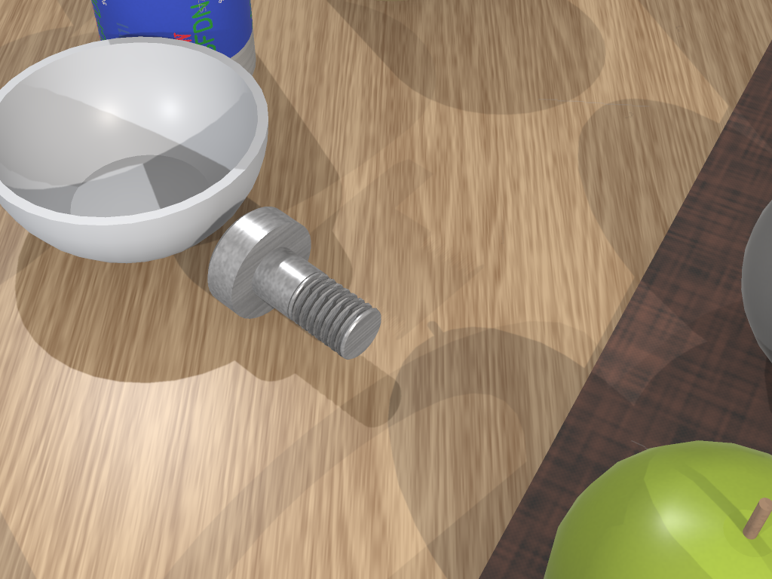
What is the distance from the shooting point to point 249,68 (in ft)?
1.193

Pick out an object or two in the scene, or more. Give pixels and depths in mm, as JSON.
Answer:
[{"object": "bowl", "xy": [130, 147], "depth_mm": 333}]

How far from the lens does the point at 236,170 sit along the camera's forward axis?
0.932 feet

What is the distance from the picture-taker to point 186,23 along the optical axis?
0.330 m

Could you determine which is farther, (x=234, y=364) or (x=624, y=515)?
(x=234, y=364)

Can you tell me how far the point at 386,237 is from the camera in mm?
317

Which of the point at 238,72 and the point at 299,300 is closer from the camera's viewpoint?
the point at 299,300

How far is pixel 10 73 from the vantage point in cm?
36.7

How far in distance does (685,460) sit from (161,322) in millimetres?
155

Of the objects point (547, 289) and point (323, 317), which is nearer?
point (323, 317)

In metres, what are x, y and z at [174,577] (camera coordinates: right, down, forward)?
(-0.049, 0.067, 0.244)

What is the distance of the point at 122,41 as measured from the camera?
1.056 feet

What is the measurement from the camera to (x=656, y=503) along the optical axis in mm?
192

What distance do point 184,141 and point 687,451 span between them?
19.5 centimetres

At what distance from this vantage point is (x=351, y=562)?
0.810 feet

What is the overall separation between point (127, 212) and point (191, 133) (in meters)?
0.035

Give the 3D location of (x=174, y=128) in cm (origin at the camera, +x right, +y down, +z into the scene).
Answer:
(-6.8, -5.1, 33.3)

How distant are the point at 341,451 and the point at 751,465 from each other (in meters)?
0.106
